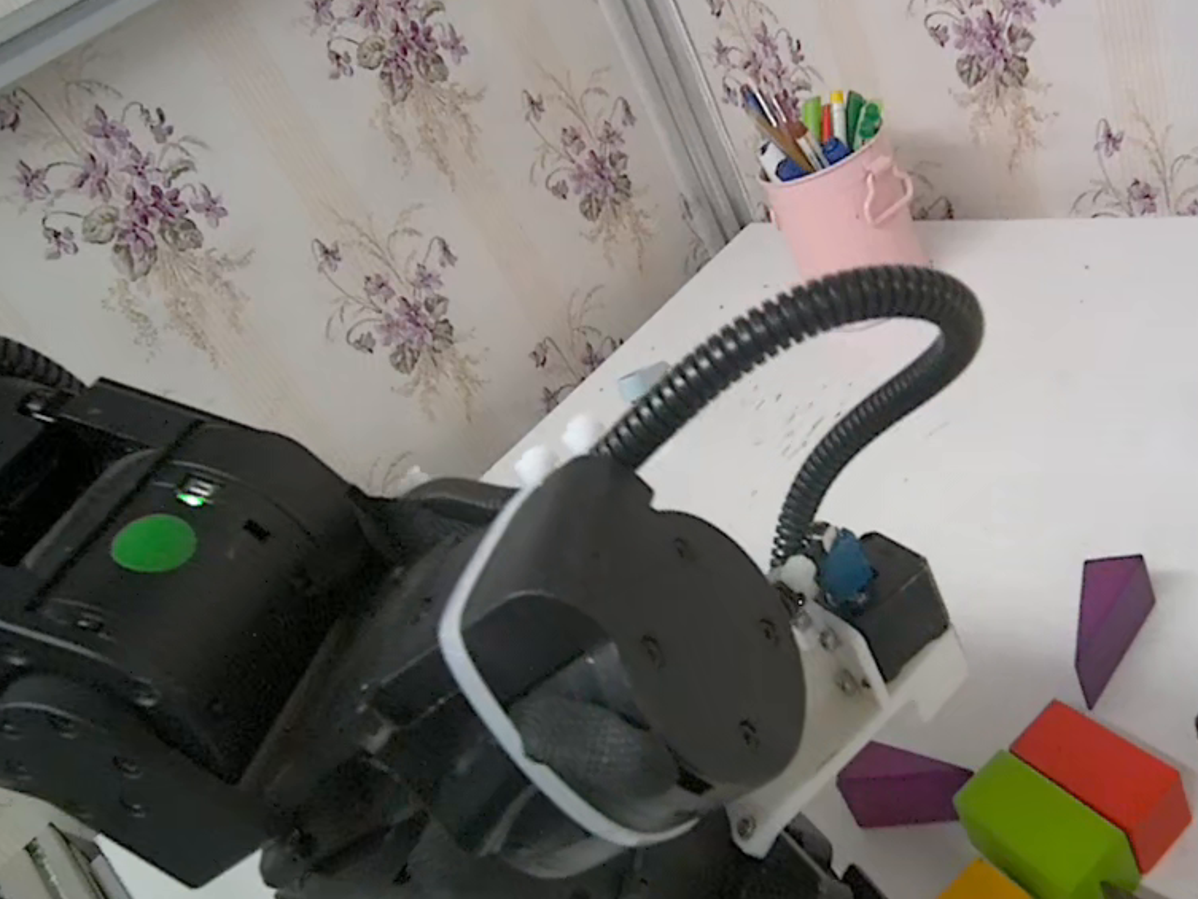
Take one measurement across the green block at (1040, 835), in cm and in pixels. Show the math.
Actual span ≈ 6.1 cm
Endpoints: (971, 780), (1106, 887)
Span in the image = √((1106 − 971)² + (887 − 780)²) = 172 px
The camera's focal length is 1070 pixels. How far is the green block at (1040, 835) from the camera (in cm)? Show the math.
Distance from the camera = focal length × actual span / span in the image = 1070 × 6.1 / 172 = 37.9 cm
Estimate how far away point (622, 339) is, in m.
0.999
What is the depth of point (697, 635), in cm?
21.5
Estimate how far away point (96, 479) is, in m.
0.225
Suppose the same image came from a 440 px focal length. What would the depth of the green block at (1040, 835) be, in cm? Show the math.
Distance from the camera = focal length × actual span / span in the image = 440 × 6.1 / 172 = 15.6 cm
